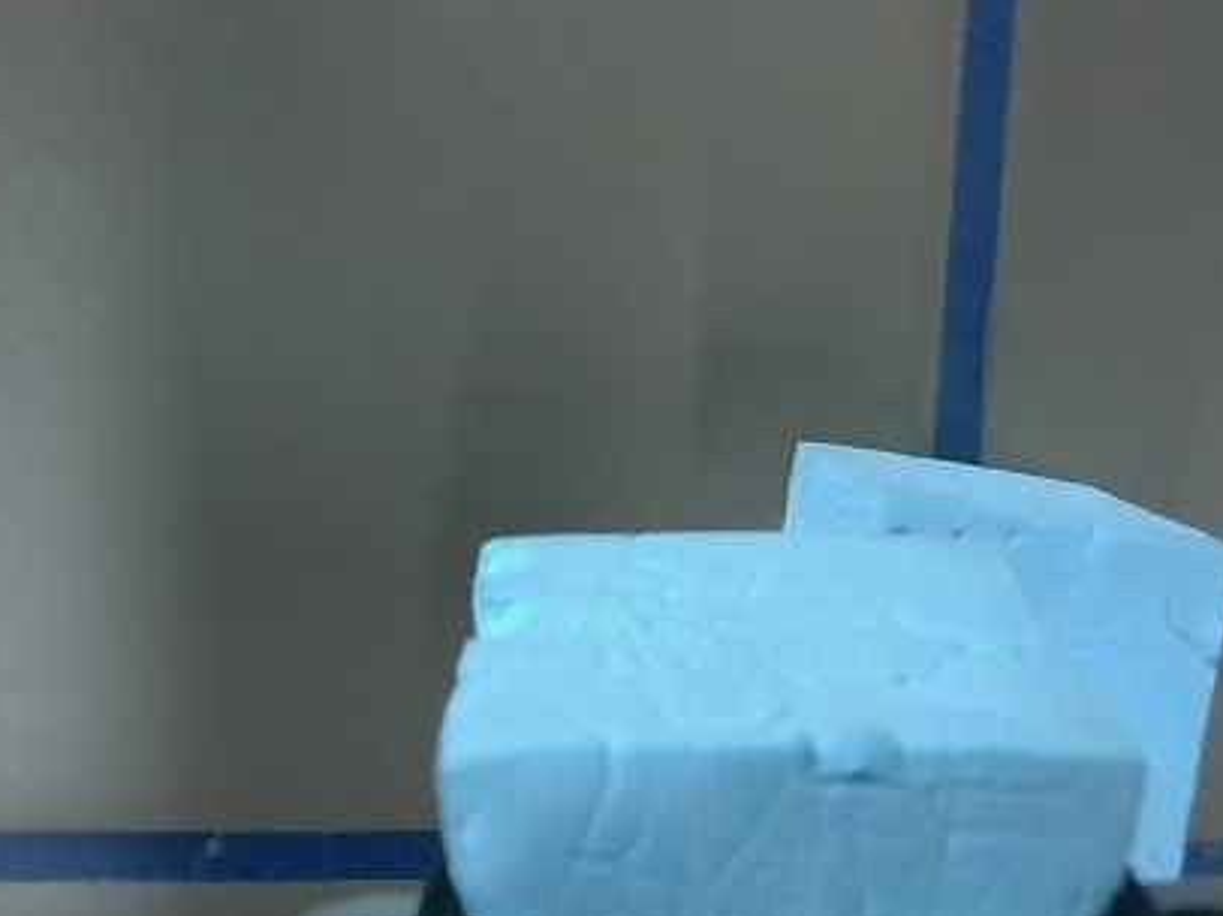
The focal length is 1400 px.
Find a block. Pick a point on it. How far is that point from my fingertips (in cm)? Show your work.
Where the fingertips would meet: at (752, 814), depth ≈ 16.0 cm
Block: at (766, 781), depth ≈ 11.5 cm
Ahead = object depth - fingertip depth = 11.5 - 16.0 = -4.5 cm
Right of the fingertips ≈ -0.2 cm
Down from the fingertips ≈ -1.9 cm
Distance = √(ahead² + right² + down²) = √((-4.5)² + (-0.2)² + (-1.9)²) = 4.9 cm
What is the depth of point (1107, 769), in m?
0.116
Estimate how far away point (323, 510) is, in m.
0.269
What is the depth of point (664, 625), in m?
0.134
